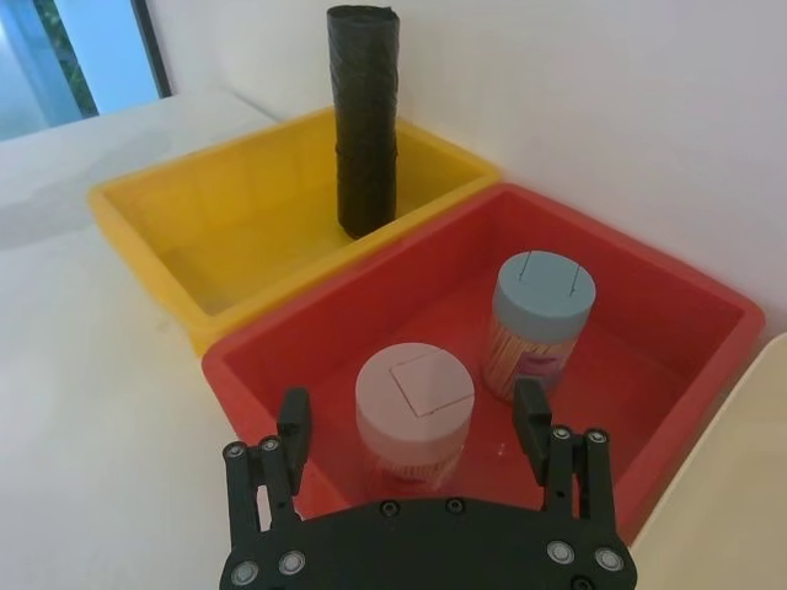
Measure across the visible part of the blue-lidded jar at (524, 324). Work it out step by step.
Physical size ~ 4.4 cm
Endpoints: (492, 318), (578, 336)
Size in the image = sqrt((578 - 492)**2 + (336 - 318)**2) = 88 px
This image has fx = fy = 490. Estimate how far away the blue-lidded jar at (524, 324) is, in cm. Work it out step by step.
Depth = focal length * physical size / size in the image = 490 * 4.4 / 88 = 24.5 cm
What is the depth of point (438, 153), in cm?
37.5
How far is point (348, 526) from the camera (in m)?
0.110
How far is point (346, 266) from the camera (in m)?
0.272
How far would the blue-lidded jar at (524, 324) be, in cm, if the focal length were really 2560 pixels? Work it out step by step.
Depth = focal length * physical size / size in the image = 2560 * 4.4 / 88 = 128.0 cm
